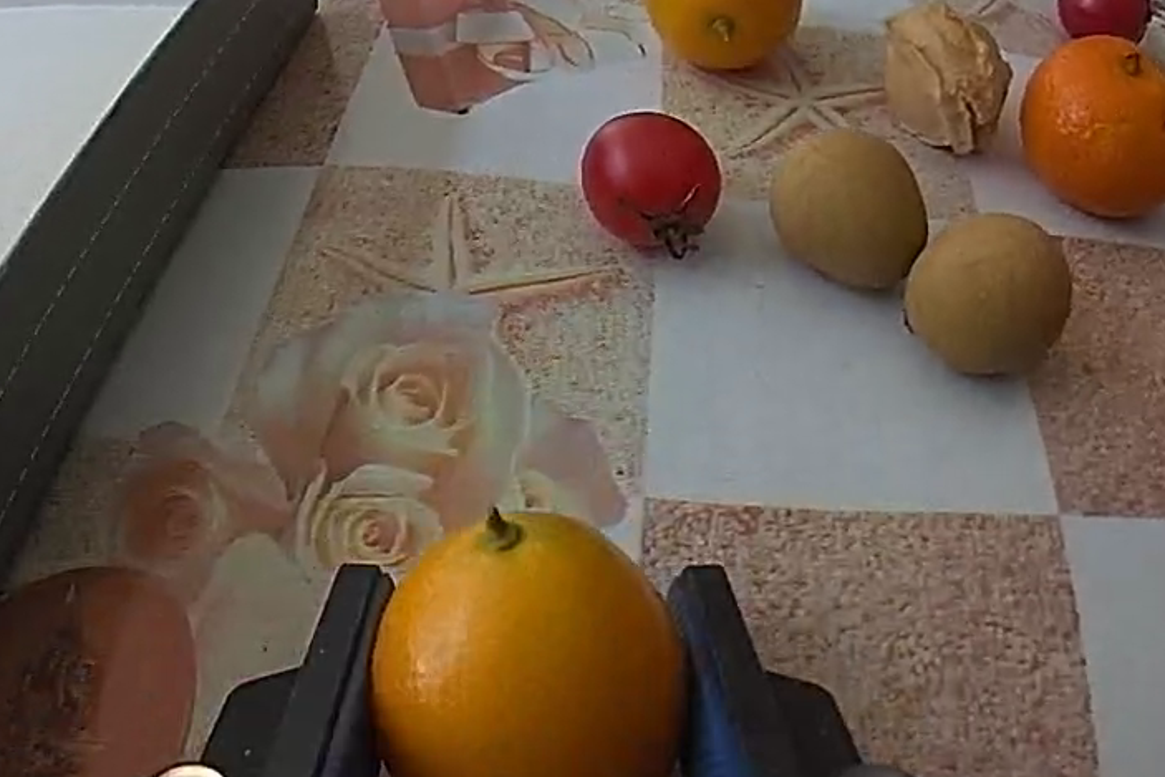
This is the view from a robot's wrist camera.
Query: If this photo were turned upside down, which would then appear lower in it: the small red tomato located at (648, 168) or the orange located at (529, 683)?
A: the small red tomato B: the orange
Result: A: the small red tomato
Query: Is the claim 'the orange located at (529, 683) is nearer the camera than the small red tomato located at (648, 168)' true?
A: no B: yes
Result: B: yes
